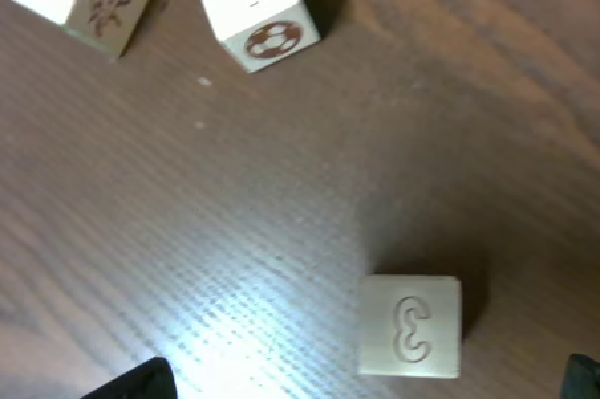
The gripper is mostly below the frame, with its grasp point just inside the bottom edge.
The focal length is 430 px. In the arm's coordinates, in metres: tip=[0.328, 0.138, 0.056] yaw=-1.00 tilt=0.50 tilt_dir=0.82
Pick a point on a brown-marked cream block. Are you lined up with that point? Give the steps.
Brown-marked cream block: pixel (409, 306)
Spot straight below the gripper: (375, 356)
Offset right in the image ≈ 0.011 m
Offset up in the image ≈ 0.015 m
Image right, in the arm's axes = (cos(yaw), sin(yaw)) = (cos(-1.00), sin(-1.00)) = (0.540, -0.841)
Image up, in the arm's axes = (-sin(yaw), cos(yaw)) = (0.841, 0.540)
Move = offset right × image right + offset up × image up = 0.011 × (0.540, -0.841) + 0.015 × (0.841, 0.540) = (0.019, -0.001) m
Goal = tip + move = (0.328, 0.138) + (0.019, -0.001) = (0.347, 0.137) m
Distance to move = √(0.019² + (-0.001)²) = 0.019 m
Lined up (within 0.02 m)? 0.019 < 0.02, so yes
